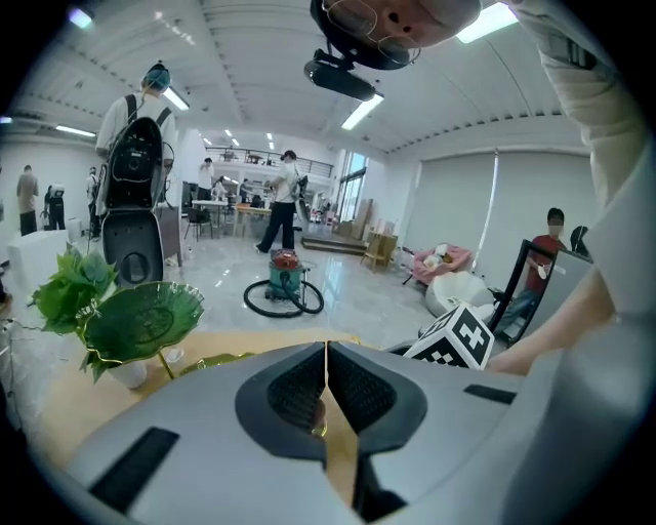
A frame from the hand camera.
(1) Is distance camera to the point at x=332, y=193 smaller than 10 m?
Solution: Yes.
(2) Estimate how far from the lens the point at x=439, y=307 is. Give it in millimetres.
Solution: 1559
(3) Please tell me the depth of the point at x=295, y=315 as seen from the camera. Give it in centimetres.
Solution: 128.9
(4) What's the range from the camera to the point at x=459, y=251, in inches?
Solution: 78.8
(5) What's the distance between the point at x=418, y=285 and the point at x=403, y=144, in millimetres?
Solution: 3239
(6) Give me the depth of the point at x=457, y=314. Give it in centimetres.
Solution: 14.3
